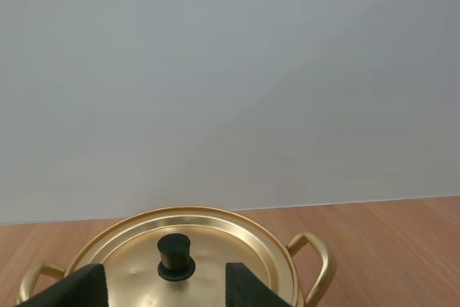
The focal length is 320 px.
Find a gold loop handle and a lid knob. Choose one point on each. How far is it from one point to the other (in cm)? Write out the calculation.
Gold loop handle: pixel (321, 286), depth ≈ 21.5 cm
Lid knob: pixel (176, 265), depth ≈ 21.5 cm
Gap across the image ≈ 9.7 cm
Depth gap = 21.5 - 21.5 = 0.0 cm
Total distance = √(gap across the image² + depth gap²) = √(9.7² + 0.0²) = 9.7 cm
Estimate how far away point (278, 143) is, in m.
0.402
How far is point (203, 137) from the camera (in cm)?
39.4
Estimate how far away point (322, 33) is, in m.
0.343
